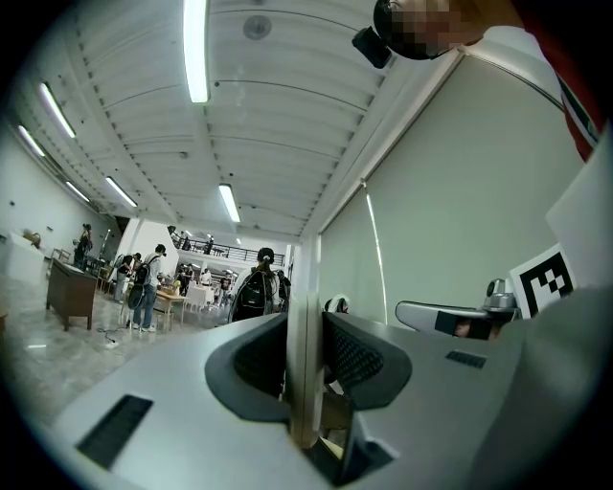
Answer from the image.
### In terms of depth, which comes first from the camera: the surface at (190, 169) or the surface at (269, 222)?
The surface at (190, 169)

### Distance from camera to the surface at (250, 119): does it exceed 0.8 meters?
Yes

### What's the 3D distance the surface at (175, 204) to the surface at (275, 167)?
3.29 meters

### Estimate the distance from the camera to the surface at (275, 167).
2.22 meters

